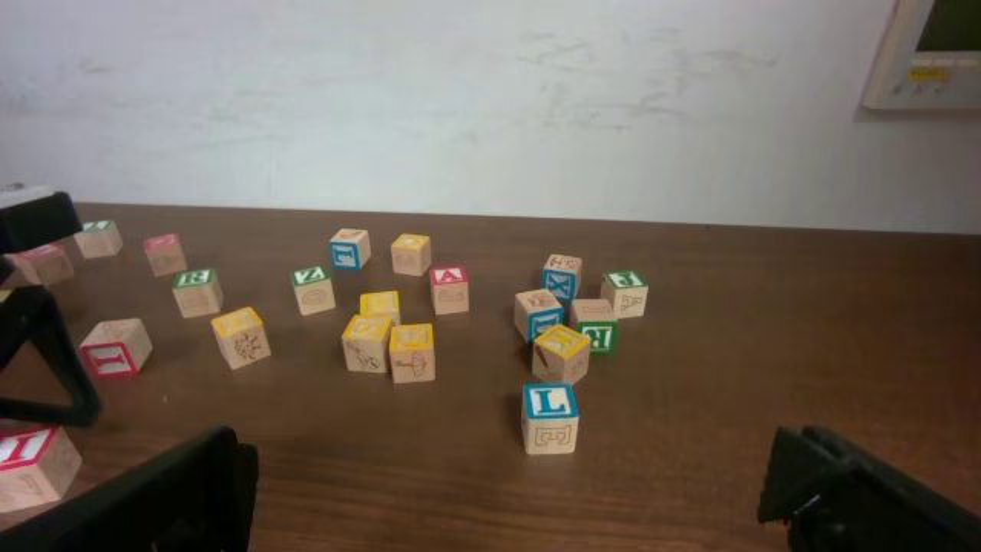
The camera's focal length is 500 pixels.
[request] Which way could the plain wooden block located at (x=117, y=345) slide in the image and risk hitting the cube located at (x=410, y=345), left or right? Format: JSON
[reply] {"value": "right"}
[request] Which sideways nudge to the cube located at (x=410, y=345) is the risky one with the plain wooden block located at (x=117, y=345) nearby, left or right from the camera's view? Format: JSON
[reply] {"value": "left"}
